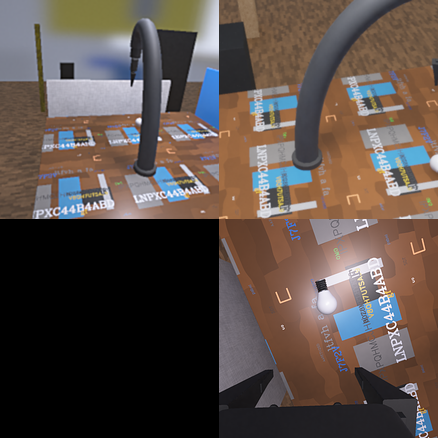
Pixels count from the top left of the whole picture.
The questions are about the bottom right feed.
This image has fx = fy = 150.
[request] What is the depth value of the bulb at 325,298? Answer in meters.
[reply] 0.341
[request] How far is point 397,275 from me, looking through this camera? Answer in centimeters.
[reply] 38.4
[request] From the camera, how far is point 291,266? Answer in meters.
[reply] 0.372
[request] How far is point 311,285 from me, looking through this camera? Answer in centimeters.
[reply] 38.0
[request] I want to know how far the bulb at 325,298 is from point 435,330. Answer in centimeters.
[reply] 30.6
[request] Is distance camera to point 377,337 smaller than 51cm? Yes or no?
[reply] yes
